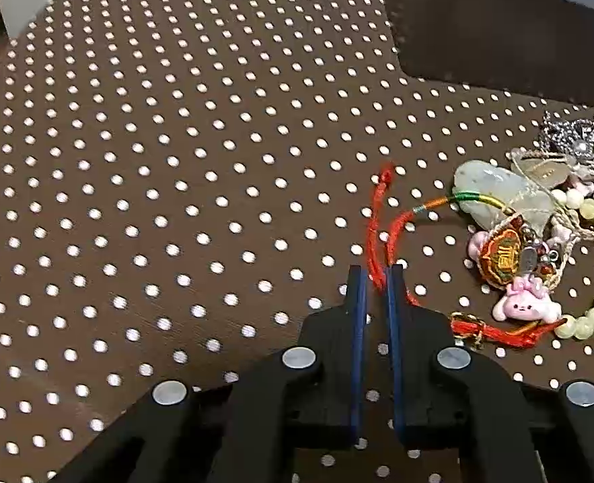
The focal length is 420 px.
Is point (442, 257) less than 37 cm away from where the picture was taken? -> Yes
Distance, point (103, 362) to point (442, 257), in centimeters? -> Estimated: 12 cm.
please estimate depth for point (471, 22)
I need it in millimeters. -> Depth: 159 mm.
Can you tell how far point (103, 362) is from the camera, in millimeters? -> Close to 118 mm.
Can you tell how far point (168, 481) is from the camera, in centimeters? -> That's 5 cm.
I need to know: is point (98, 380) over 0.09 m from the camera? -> Yes
